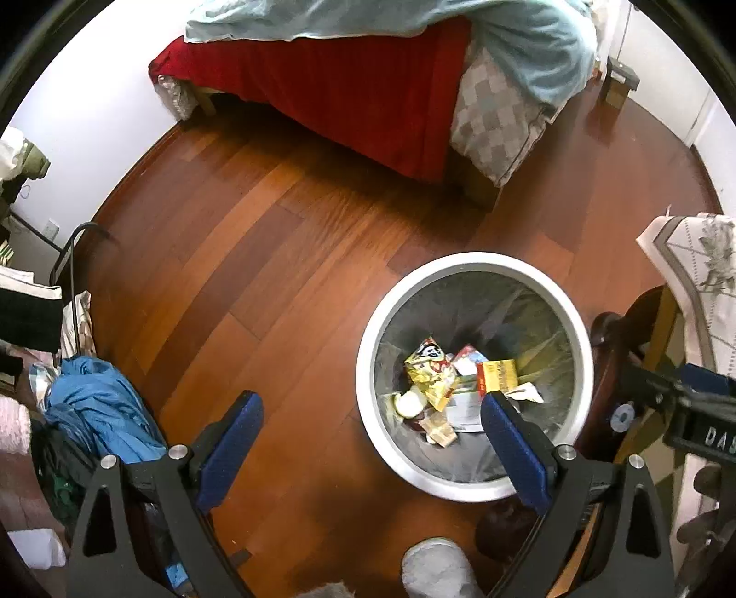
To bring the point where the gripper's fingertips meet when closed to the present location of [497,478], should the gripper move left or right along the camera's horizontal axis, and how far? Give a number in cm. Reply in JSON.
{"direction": "right", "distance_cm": 12.4}

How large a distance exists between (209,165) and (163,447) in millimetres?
927

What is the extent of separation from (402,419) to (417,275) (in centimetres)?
19.3

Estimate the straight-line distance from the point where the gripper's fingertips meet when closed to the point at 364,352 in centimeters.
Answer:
12.8

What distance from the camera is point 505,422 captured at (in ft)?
0.298

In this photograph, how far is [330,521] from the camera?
1.401ft

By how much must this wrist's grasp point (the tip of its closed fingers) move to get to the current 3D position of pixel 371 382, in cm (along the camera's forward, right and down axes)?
(12.3, 0.1, 2.9)

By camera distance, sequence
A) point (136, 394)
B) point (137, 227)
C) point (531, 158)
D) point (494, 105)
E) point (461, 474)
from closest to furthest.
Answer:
point (461, 474) < point (494, 105) < point (136, 394) < point (531, 158) < point (137, 227)

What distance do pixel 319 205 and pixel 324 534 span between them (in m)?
0.742

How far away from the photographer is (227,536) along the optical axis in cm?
41.8

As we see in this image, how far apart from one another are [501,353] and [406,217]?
382 millimetres

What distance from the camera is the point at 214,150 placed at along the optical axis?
843 millimetres

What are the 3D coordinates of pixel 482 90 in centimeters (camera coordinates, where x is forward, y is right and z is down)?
(29.8, 16.5, -33.0)

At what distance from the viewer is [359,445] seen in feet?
1.560

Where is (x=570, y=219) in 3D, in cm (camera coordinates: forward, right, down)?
(58.3, 52.7, -24.7)

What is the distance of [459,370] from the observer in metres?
0.414

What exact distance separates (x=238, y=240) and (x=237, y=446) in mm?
687

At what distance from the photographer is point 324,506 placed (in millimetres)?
439

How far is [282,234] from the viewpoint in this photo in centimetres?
65.0

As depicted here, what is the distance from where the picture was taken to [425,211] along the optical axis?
2.054 feet

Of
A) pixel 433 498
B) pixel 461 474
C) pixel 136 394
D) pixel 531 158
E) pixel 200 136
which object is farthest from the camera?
pixel 200 136

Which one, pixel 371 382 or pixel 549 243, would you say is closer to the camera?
pixel 371 382

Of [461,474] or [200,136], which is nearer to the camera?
[461,474]

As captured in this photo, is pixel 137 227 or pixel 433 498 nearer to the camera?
pixel 433 498

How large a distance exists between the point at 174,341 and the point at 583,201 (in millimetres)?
1181

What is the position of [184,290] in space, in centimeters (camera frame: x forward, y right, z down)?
(63.3, -49.8, -5.9)

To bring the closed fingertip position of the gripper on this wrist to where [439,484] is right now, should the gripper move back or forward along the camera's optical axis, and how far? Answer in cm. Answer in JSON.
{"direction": "forward", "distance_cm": 8.3}
